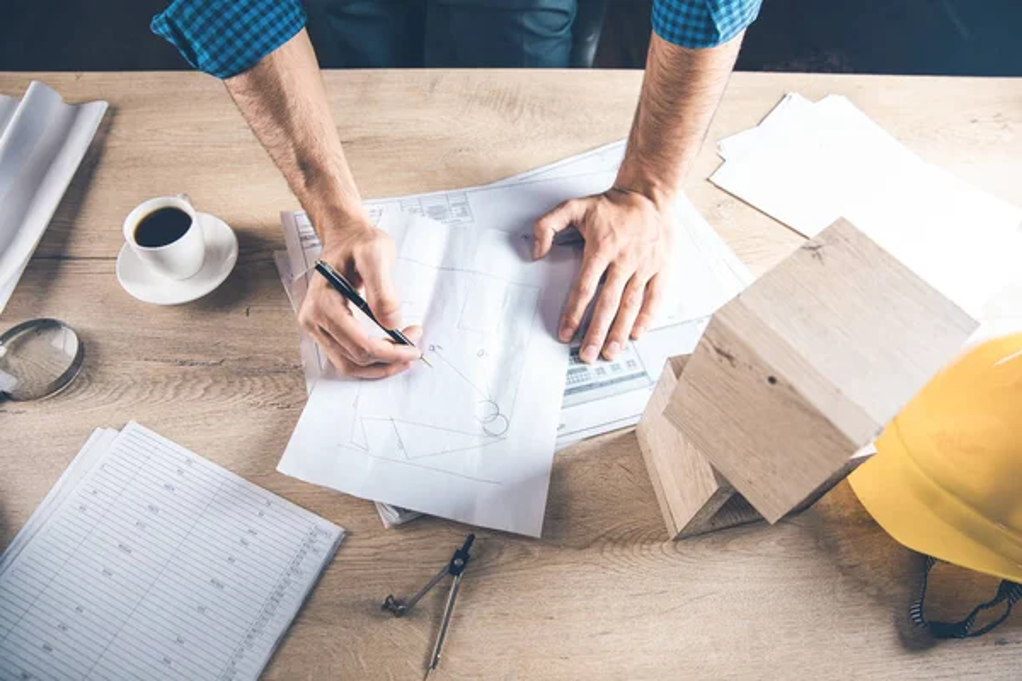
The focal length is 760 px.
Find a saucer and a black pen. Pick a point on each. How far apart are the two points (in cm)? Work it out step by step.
Saucer: pixel (191, 285), depth ~ 84.7 cm
Black pen: pixel (361, 303), depth ~ 81.3 cm
Difference across the image ~ 19.8 cm
Depth difference = 84.7 - 81.3 = 3.4 cm
Straight-line distance = sqrt(difference across the image**2 + depth difference**2) = sqrt(19.8**2 + 3.4**2) = 20.1 cm
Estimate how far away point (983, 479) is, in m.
0.650
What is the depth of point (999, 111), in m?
1.047
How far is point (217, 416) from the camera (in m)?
0.781
